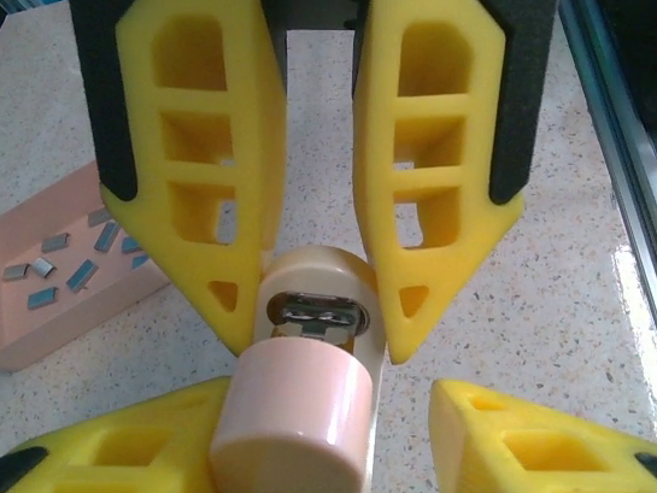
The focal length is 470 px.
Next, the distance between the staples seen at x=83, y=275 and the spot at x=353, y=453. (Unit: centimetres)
39.8 cm
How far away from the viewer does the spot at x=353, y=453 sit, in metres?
0.061 m
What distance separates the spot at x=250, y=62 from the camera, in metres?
0.066 m
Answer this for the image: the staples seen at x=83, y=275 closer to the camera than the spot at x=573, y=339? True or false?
False
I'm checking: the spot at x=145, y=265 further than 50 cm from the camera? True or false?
False
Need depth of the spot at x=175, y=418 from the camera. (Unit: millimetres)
73 mm
